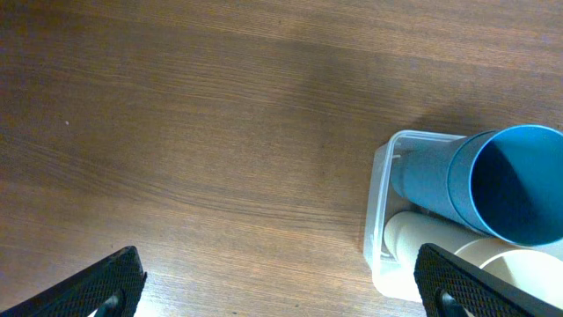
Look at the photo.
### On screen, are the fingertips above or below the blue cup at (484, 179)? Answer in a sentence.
In the 2D image, the fingertips are below the blue cup at (484, 179).

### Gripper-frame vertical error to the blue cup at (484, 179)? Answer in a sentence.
The gripper's vertical error to the blue cup at (484, 179), expressed in its own frame, is 3.1 in down.

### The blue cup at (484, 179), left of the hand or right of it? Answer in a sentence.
To center on the blue cup at (484, 179), the arm must translate right.

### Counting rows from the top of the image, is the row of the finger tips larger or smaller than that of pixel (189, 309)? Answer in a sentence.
The row number is smaller for the finger tips.

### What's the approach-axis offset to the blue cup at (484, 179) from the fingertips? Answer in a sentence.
The gripper's remaining advance to be level with the blue cup at (484, 179) is 7.4 in.

